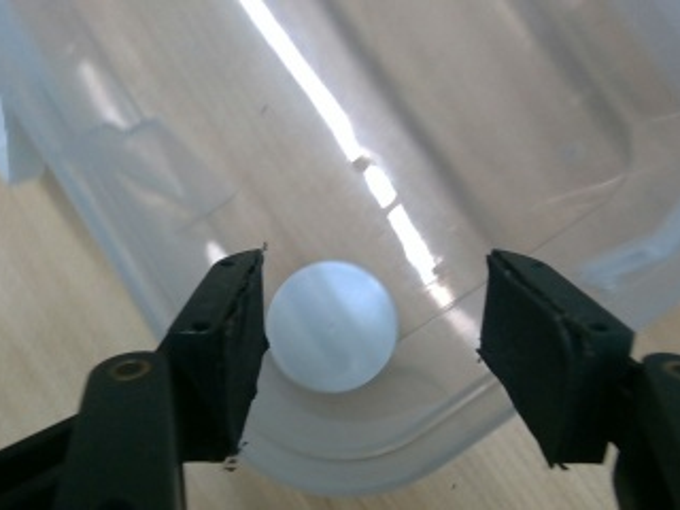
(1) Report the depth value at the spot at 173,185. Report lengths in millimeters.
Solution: 198 mm.
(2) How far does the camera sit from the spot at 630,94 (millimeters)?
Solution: 202 mm.
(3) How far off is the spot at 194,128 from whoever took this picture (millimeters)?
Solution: 199 mm.
